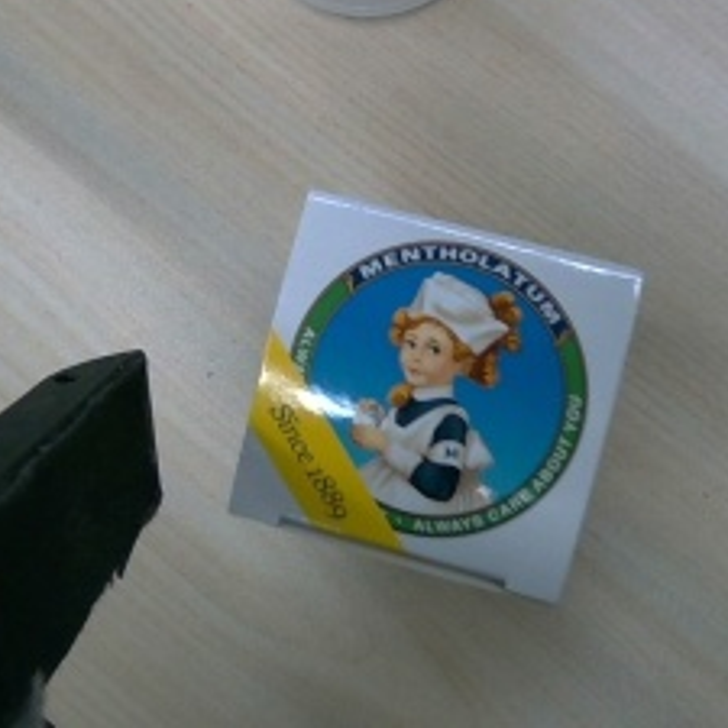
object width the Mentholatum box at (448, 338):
4.4 centimetres
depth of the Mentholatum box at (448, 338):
9.0 centimetres
